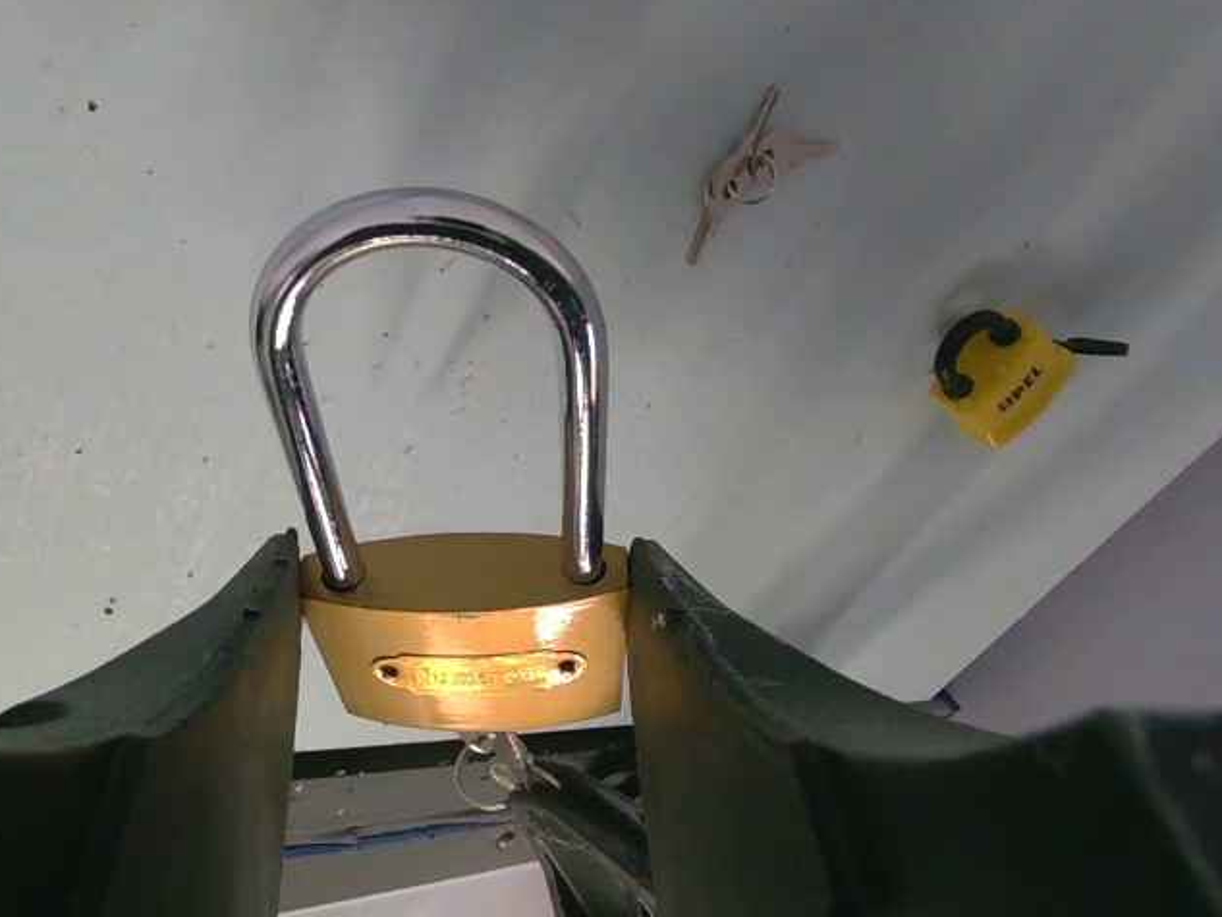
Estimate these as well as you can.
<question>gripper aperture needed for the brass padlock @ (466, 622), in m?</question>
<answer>0.047</answer>
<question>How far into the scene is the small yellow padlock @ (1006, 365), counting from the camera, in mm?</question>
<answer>324</answer>
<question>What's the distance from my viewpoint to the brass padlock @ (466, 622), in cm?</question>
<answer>13.8</answer>
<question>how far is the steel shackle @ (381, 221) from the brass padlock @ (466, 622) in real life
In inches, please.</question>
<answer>2.7</answer>
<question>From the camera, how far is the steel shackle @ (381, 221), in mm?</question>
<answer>100</answer>
